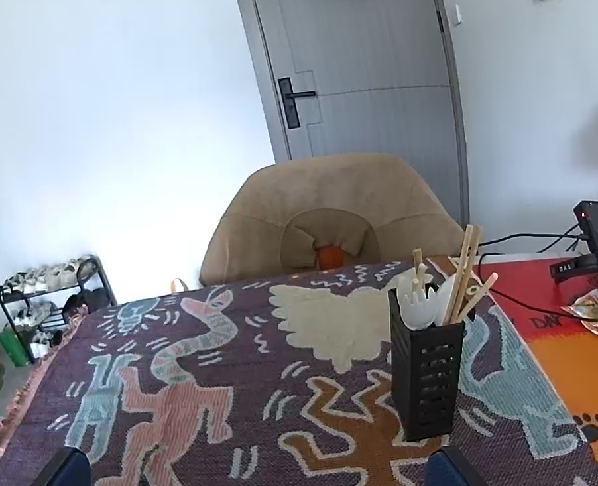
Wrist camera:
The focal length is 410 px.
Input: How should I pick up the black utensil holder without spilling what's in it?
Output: Grip it firmly by its sides and keep it upright as you lift, so the utensils don't tip out.
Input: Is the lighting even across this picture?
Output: No, the wall on the left is very bright while the near part of the table is darker.
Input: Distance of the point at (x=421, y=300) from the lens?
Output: About 29.3 centimetres.
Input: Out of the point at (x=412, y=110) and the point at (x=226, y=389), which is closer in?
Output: That would be the point at (x=226, y=389).
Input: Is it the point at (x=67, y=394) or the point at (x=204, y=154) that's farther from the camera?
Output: The point at (x=204, y=154) is more distant.
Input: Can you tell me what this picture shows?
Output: A table covered with a patterned woven cloth holds a black slotted holder of utensils, with a tan padded chair, a grey door and a shoe rack behind it.
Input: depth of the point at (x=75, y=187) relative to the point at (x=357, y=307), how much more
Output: 127.5 centimetres more distance.
